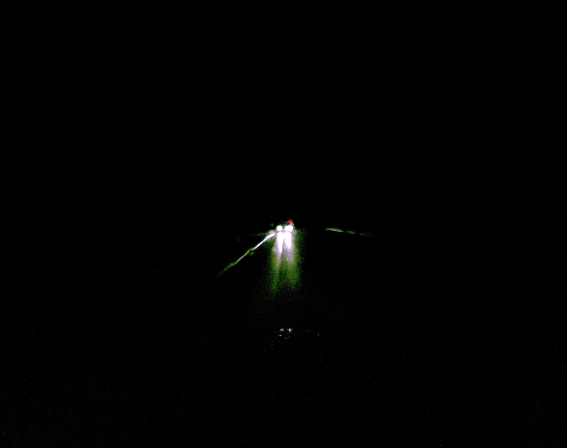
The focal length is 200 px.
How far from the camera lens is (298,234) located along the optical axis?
28.4m

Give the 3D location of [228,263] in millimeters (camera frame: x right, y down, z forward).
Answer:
(-2258, 1483, 8013)

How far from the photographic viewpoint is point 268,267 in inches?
306

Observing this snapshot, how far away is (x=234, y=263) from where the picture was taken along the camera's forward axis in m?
8.42

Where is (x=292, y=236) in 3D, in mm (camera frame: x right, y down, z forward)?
(988, 1282, 25434)

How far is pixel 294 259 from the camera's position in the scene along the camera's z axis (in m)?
9.46

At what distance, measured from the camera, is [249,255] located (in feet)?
37.8

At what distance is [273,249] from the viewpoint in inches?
542

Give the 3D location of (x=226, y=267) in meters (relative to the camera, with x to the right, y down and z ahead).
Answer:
(-2.15, 1.54, 7.42)

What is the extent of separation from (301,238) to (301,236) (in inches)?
127

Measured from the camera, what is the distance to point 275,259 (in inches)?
374

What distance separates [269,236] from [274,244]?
10.4 m

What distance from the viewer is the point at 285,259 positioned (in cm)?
963

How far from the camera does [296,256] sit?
1020cm
